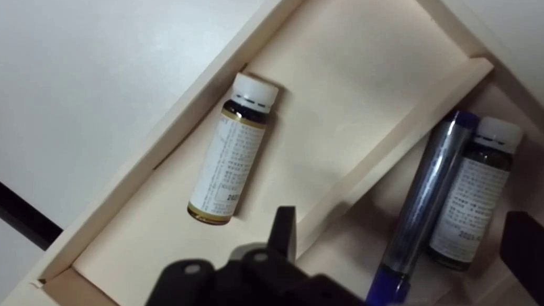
How long is the bottle at 242,122 in actual size?
1. 5 inches
2. 2 inches
3. 3 inches
4. 1 inch
=> 3. 3 inches
Estimate the bottle at 242,122's real width, not how big it looks in the image.
1. 1 inch
2. 2 inches
=> 1. 1 inch
Could you estimate how far the bottle at 242,122 is from the camera?
1. 4 inches
2. 7 inches
=> 2. 7 inches
